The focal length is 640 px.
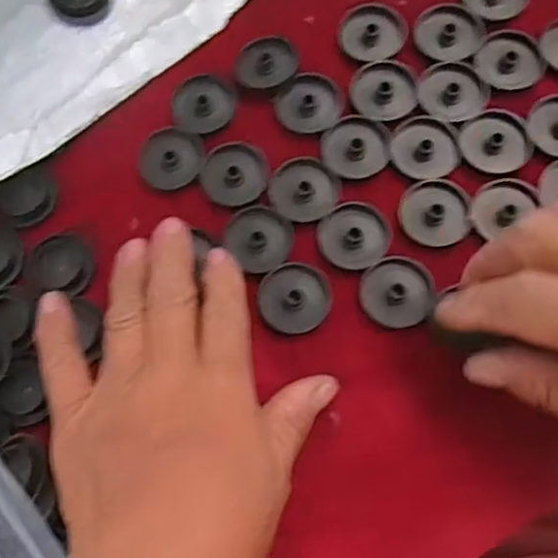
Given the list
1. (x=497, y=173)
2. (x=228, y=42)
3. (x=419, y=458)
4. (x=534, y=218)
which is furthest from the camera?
(x=228, y=42)

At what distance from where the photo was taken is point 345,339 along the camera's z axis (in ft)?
0.961

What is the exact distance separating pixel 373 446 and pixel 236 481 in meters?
0.077

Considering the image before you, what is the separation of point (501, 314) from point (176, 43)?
22.2cm

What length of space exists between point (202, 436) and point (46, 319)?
0.294 ft

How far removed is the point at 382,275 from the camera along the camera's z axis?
297 millimetres

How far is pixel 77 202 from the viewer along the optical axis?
12.56 inches

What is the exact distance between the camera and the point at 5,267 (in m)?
0.312

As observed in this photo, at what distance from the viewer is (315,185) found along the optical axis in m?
0.308

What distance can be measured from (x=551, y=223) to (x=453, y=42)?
0.141 m

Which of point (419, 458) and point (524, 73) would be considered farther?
point (524, 73)

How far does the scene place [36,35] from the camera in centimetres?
33.9

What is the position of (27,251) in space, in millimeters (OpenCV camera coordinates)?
(-123, -13, 314)

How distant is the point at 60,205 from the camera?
318 millimetres

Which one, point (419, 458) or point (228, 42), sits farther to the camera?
point (228, 42)

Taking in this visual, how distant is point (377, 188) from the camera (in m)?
0.310

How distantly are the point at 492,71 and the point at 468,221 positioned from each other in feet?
0.262

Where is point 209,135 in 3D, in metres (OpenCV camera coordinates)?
(-0.035, -0.072, 0.322)

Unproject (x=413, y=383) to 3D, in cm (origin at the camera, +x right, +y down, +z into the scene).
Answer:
(6.0, 4.7, 28.4)

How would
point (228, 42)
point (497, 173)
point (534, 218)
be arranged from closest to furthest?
point (534, 218), point (497, 173), point (228, 42)

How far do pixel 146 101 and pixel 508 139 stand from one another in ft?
0.600

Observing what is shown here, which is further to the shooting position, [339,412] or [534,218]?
[339,412]

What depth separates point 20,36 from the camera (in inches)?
13.33
